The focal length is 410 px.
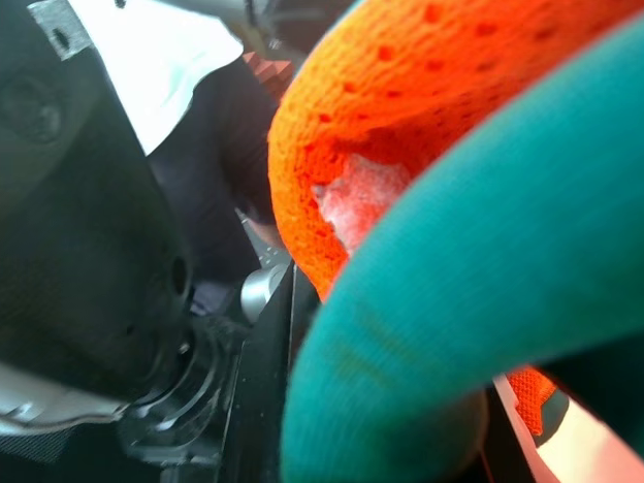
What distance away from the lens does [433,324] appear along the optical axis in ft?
0.150

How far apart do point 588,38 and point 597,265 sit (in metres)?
0.030

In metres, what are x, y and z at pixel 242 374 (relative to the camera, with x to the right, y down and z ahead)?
(-0.012, 0.020, 0.062)

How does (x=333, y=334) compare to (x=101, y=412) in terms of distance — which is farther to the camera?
(x=101, y=412)

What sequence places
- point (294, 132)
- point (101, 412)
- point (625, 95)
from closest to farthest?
1. point (625, 95)
2. point (294, 132)
3. point (101, 412)

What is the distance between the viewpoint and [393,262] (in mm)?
47

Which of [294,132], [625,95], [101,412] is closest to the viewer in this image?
[625,95]

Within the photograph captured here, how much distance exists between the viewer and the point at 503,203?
0.042 m

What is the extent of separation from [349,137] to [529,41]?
0.026 metres

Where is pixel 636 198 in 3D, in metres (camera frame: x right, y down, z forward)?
(0.030, -0.004, 0.038)

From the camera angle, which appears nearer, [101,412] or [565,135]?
[565,135]

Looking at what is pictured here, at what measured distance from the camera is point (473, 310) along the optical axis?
4.4 centimetres

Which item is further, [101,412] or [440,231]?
[101,412]

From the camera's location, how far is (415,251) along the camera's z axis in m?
0.046

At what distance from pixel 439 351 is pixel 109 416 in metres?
0.262

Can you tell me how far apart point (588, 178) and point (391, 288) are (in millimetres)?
23

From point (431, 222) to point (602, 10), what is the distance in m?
0.033

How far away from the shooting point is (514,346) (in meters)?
0.045

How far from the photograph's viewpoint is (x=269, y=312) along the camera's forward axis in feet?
0.217

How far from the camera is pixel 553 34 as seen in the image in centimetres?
5.0

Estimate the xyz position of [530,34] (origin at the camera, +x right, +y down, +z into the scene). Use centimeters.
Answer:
(2.6, -2.6, 5.1)

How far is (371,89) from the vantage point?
2.14 inches
